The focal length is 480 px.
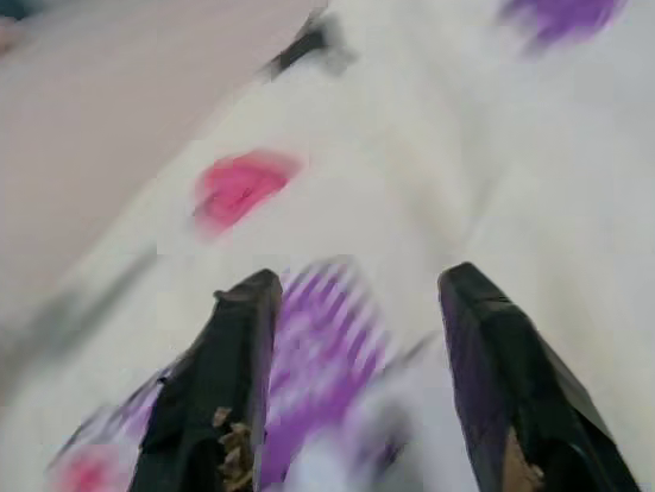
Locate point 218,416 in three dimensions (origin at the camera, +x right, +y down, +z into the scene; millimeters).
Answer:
(-15, 24, 67)

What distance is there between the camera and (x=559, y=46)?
0.826ft

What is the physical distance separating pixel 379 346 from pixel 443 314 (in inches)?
2.27

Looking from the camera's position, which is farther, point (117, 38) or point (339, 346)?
point (117, 38)

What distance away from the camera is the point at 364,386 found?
0.151m

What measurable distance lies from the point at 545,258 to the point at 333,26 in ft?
0.907

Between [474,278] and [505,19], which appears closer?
[474,278]

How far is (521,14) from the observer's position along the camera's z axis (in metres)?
0.287

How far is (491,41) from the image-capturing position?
10.95 inches

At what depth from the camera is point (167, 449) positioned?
0.214 ft

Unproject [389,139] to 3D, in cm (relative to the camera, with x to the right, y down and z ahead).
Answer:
(3.1, -5.4, 24.6)

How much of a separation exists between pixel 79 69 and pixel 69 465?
80.9cm

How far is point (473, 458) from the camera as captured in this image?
0.084 m

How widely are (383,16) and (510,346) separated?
0.330 m

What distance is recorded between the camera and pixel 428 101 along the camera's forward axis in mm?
258

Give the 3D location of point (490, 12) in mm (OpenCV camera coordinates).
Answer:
(102, -146, 300)

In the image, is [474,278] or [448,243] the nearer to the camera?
[474,278]

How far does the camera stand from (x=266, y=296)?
95 millimetres

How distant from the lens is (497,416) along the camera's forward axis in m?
0.074

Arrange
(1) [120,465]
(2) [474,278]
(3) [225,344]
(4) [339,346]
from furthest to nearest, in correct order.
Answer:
(1) [120,465]
(4) [339,346]
(2) [474,278]
(3) [225,344]

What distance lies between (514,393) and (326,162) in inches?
7.61

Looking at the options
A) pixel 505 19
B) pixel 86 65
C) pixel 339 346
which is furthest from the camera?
pixel 86 65

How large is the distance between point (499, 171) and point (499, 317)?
0.133 metres
